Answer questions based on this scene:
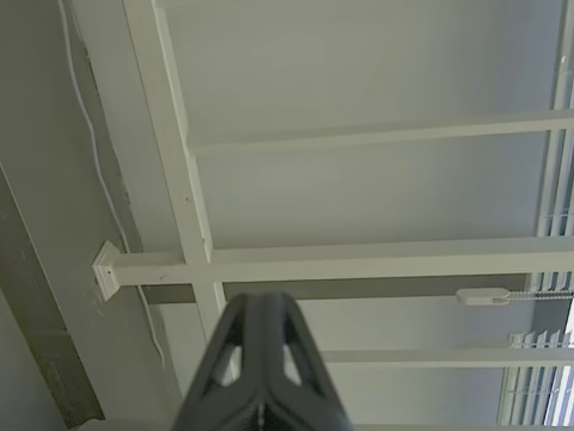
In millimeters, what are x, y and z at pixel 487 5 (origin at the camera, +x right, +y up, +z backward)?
(288, 302, -900)

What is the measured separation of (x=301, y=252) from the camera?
2.856 ft

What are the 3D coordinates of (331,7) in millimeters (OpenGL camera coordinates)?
(64, 308, -914)

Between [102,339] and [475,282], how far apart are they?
635 mm

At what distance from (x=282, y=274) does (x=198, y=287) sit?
0.435ft

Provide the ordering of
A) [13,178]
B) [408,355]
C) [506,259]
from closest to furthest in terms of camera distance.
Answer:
[13,178] < [506,259] < [408,355]

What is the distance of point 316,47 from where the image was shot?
948mm

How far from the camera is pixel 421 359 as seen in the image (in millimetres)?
955

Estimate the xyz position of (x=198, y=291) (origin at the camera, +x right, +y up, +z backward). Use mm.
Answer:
(-138, -119, -897)

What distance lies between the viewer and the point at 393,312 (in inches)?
44.73

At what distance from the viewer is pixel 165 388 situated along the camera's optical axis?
1152 millimetres

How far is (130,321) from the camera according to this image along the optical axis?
1.00 meters

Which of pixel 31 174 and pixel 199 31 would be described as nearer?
pixel 31 174

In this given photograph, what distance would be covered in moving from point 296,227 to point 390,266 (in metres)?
0.30

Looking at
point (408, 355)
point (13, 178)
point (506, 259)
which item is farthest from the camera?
point (408, 355)

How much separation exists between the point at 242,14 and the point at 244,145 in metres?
0.26

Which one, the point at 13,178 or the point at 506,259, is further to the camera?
the point at 506,259

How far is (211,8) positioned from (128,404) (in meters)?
0.66

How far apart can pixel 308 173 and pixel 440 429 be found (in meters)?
0.54

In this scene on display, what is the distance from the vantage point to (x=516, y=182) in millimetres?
1033

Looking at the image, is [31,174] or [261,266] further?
[261,266]

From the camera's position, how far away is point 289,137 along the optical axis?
77.3 cm

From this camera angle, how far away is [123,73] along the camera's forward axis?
0.97 metres
